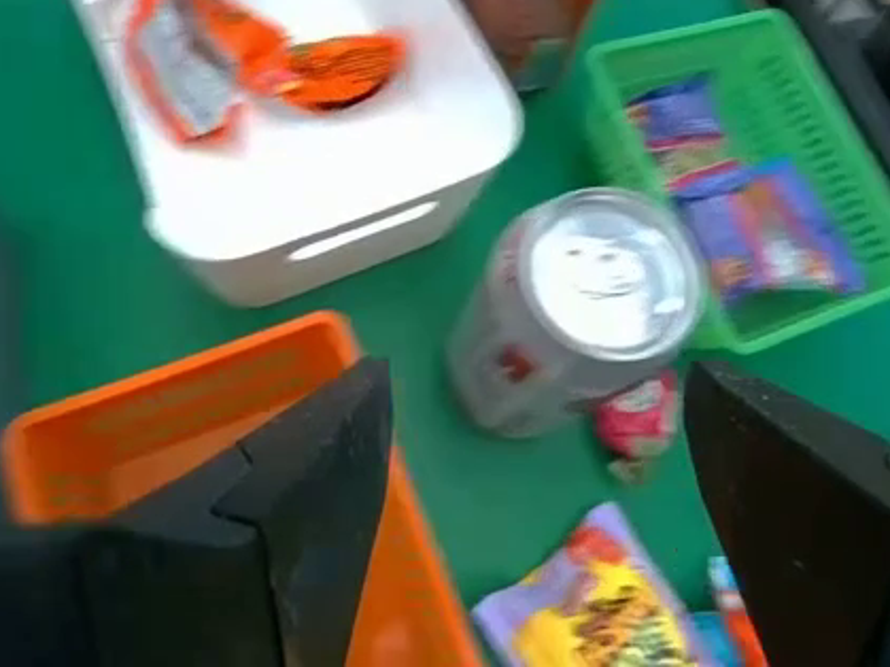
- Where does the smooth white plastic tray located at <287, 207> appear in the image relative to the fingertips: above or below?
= above
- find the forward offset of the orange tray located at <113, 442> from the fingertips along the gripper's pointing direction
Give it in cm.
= 11.7
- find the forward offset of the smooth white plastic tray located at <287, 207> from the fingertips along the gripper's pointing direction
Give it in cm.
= 21.4
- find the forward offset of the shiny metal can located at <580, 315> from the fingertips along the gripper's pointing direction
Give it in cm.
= 8.3
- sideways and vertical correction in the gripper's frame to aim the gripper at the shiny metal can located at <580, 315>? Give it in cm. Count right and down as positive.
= [2.0, 2.0]
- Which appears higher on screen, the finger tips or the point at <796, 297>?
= the point at <796, 297>
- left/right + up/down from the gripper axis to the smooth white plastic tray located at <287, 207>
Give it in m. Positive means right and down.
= [-0.094, 0.022]
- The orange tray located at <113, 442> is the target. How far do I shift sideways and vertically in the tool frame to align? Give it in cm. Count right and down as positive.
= [-14.0, 8.6]
